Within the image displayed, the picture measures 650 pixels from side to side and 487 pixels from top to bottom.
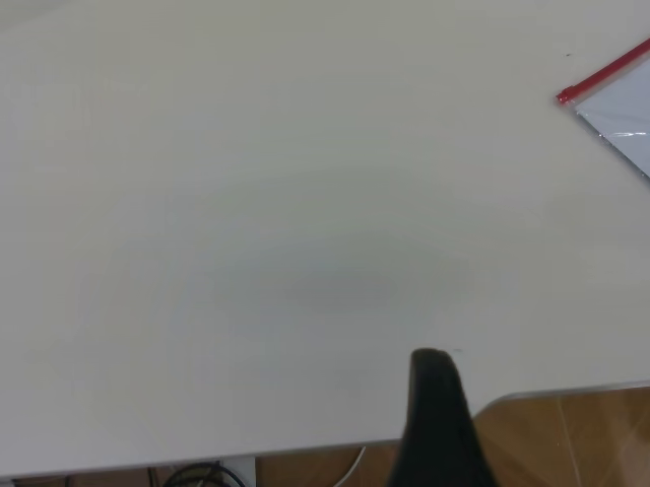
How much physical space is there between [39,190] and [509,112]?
1.370ft

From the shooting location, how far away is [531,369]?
463mm

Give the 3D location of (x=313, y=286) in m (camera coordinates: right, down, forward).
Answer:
(-0.015, 0.029, 0.495)

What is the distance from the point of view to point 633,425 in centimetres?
121.5

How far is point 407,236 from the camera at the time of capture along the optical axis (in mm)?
513

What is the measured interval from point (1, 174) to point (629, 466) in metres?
1.159

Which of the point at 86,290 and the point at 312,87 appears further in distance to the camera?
the point at 312,87

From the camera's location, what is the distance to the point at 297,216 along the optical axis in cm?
52.2

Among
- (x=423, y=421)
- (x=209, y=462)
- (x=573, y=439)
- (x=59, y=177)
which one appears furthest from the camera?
(x=573, y=439)

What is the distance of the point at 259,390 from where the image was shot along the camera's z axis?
1.507 ft

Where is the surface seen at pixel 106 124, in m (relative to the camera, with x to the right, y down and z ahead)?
(-0.203, -0.115, 0.565)

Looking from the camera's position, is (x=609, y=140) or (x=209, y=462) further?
(x=609, y=140)

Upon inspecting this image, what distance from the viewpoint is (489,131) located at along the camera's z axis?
0.556 metres

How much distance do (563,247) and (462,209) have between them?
0.279 ft

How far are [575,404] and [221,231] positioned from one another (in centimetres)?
96.7

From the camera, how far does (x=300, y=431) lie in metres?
0.446

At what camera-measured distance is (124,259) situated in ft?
1.664

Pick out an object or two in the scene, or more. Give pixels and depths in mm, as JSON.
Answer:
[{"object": "bag", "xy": [625, 123], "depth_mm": 556}]
